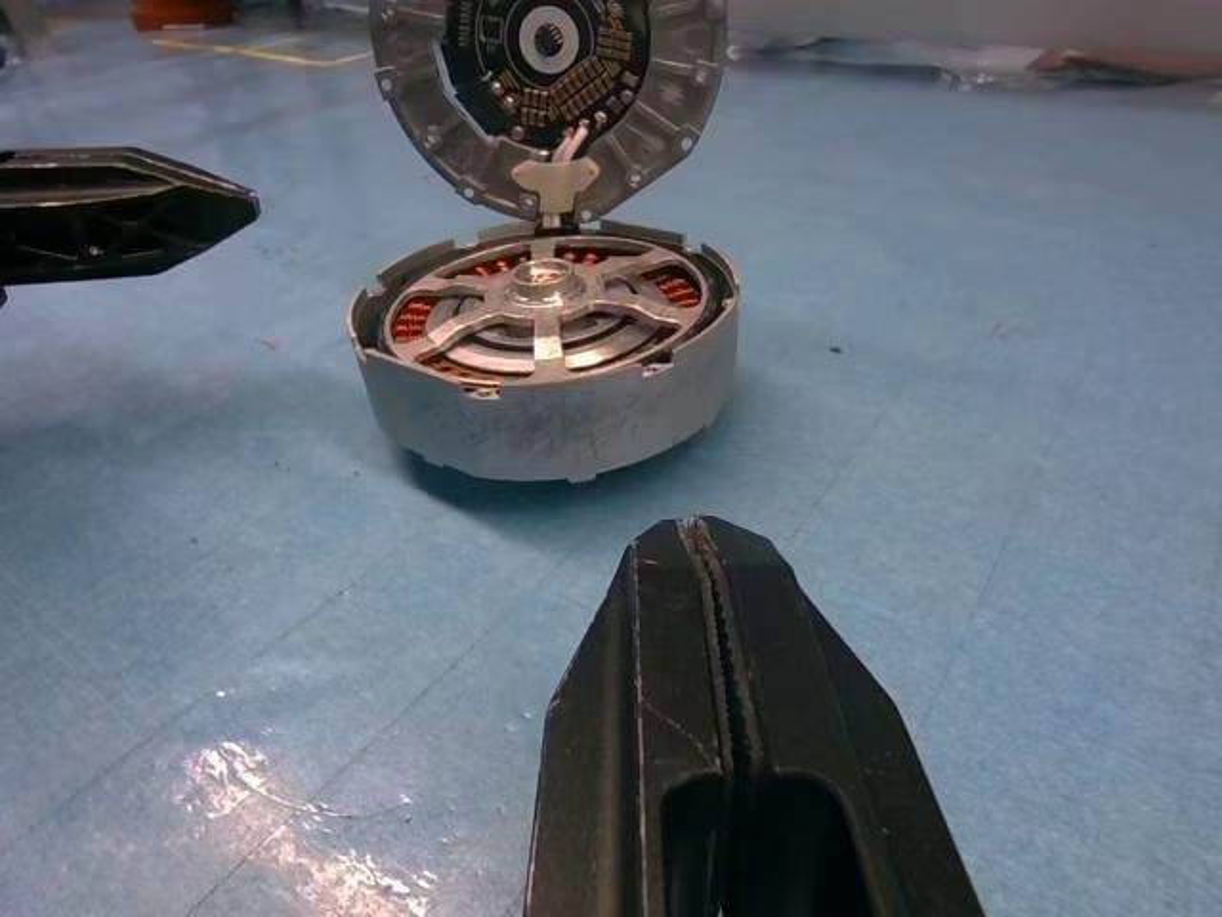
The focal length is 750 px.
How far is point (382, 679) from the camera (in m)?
0.141
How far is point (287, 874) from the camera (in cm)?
11.3
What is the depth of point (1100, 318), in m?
0.237
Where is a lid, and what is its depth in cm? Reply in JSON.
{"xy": [548, 106], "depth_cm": 21.3}
